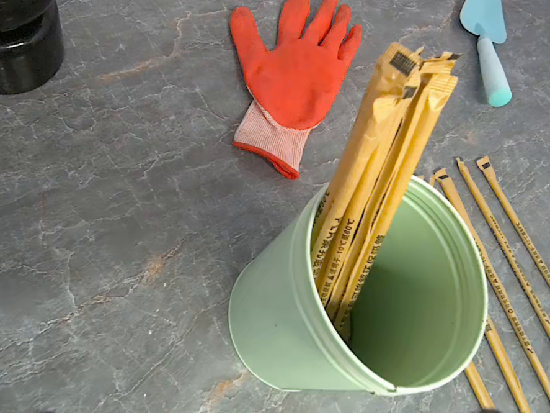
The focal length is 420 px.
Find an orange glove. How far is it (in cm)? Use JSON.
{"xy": [295, 76], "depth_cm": 42.6}
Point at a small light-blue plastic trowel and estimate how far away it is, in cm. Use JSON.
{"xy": [481, 13], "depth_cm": 56.3}
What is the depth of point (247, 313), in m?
0.28
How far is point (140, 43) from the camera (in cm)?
39.9
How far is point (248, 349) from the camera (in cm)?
29.5
